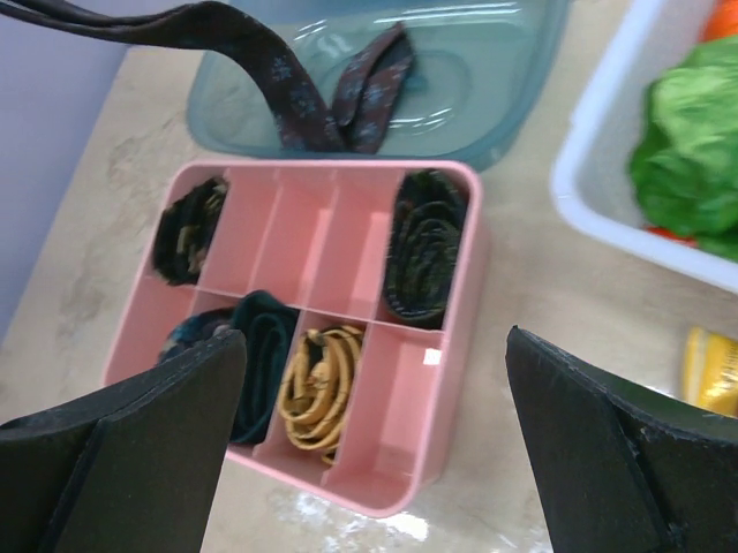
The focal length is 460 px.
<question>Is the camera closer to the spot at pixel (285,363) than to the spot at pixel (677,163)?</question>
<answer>No</answer>
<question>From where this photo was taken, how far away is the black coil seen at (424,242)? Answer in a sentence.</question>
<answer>It's about 32.5 centimeters away.</answer>
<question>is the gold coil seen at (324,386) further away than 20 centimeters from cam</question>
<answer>Yes</answer>
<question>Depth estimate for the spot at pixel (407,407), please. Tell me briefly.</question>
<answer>About 35.8 centimeters from the camera.</answer>
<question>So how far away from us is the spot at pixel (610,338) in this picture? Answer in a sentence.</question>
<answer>The spot at pixel (610,338) sits about 31.7 centimeters away.</answer>
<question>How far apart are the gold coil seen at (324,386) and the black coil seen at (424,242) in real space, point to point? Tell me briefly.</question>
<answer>12.3 centimeters</answer>
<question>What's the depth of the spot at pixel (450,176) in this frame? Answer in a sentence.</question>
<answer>The camera is 31.9 centimeters from the spot at pixel (450,176).</answer>
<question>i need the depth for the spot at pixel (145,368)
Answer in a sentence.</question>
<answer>That's 42.6 centimeters.</answer>
